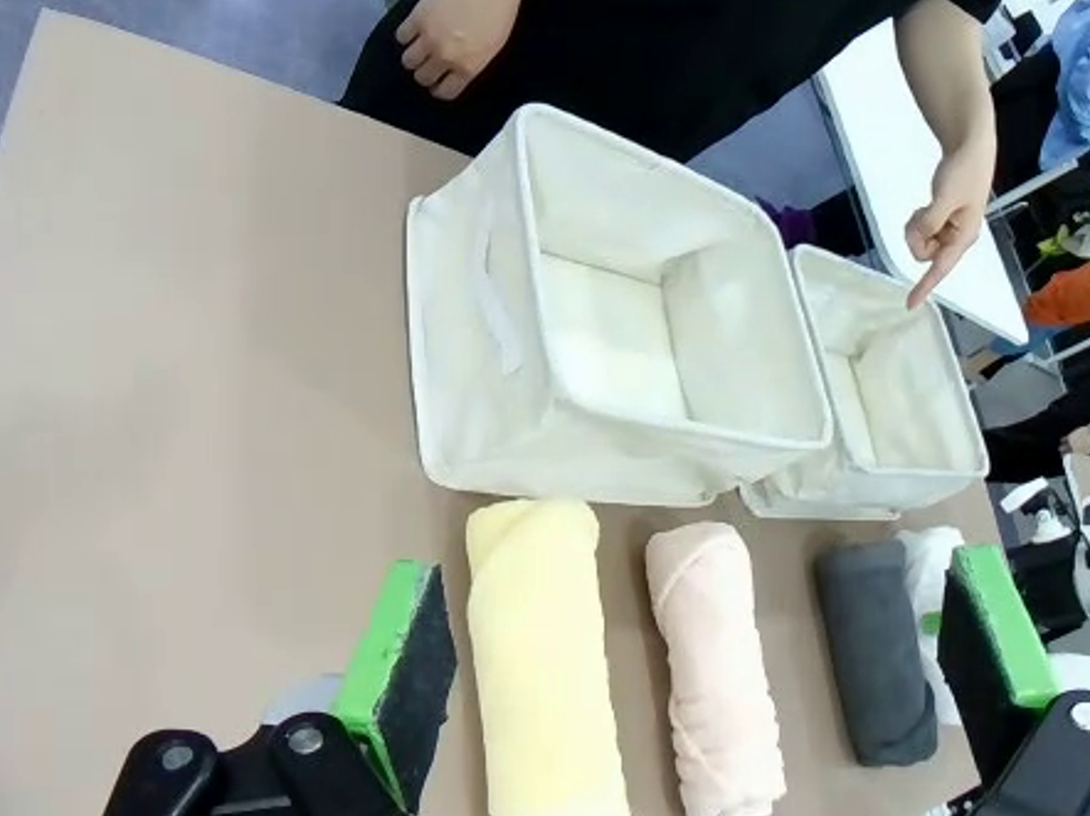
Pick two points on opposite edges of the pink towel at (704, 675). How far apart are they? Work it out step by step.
Actual size ≈ 6.4 cm
Edges: (671, 681), (764, 667)
Apparent size = √((764 - 671)² + (681 - 667)²) = 94 px
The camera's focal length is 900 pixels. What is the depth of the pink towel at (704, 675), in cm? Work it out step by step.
Depth = focal length × actual size / apparent size = 900 × 6.4 / 94 = 61.3 cm
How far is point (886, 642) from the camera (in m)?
0.73
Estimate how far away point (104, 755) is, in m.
0.32
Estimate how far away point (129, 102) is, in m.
0.47
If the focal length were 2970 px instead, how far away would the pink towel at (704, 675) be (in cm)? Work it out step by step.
Depth = focal length × actual size / apparent size = 2970 × 6.4 / 94 = 202.2 cm
